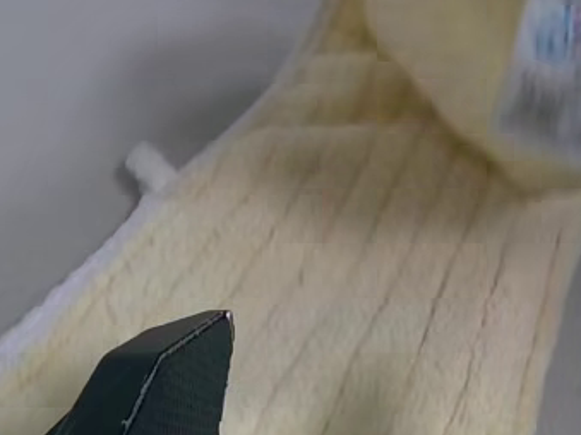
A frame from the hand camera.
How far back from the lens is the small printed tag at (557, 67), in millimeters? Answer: 145 millimeters.
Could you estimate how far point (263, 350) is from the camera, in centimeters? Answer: 15.8 centimeters.
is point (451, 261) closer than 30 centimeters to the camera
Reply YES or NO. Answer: YES.
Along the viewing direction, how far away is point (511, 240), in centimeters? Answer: 20.1 centimeters.
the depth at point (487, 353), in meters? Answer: 0.168 meters.
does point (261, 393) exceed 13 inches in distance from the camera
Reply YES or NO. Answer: NO.
